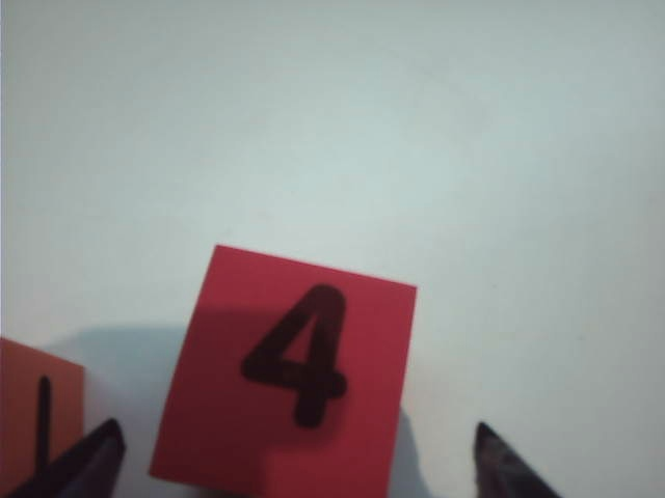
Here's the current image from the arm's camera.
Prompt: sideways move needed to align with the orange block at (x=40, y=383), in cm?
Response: Left: 6.5 centimeters.

